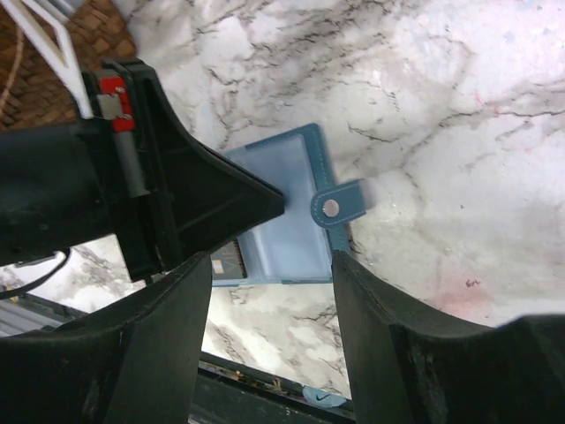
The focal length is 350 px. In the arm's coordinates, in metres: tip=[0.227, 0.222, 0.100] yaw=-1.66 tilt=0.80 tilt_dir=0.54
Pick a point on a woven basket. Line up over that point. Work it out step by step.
Woven basket: pixel (36, 99)
Spot straight below the gripper: (326, 226)
Gap right in the picture ~ -0.218 m
Gap up in the picture ~ 0.077 m
Picture right, in the arm's axes = (cos(yaw), sin(yaw)) = (cos(-1.66), sin(-1.66)) = (-0.089, -0.996)
Picture up, in the arm's axes = (-sin(yaw), cos(yaw)) = (0.996, -0.089)
Move = gap right * picture right + gap up * picture up = -0.218 * (-0.089, -0.996) + 0.077 * (0.996, -0.089) = (0.096, 0.210) m
New position = tip + move = (0.227, 0.222) + (0.096, 0.210) = (0.323, 0.432) m
Length of the move = sqrt(0.096**2 + 0.210**2) = 0.231 m
Lined up before moving (within 0.02 m)? 0.231 >= 0.02, so no
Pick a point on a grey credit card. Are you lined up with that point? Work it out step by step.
Grey credit card: pixel (228, 267)
Spot straight below the gripper: (326, 226)
Gap right in the picture ~ -0.086 m
Gap up in the picture ~ -0.048 m
Picture right, in the arm's axes = (cos(yaw), sin(yaw)) = (cos(-1.66), sin(-1.66)) = (-0.089, -0.996)
Picture up, in the arm's axes = (-sin(yaw), cos(yaw)) = (0.996, -0.089)
Move = gap right * picture right + gap up * picture up = -0.086 * (-0.089, -0.996) + (-0.048) * (0.996, -0.089) = (-0.040, 0.090) m
New position = tip + move = (0.227, 0.222) + (-0.040, 0.090) = (0.187, 0.312) m
Length of the move = sqrt((-0.040)**2 + 0.090**2) = 0.098 m
Lined up (within 0.02 m)? 0.098 >= 0.02, so no
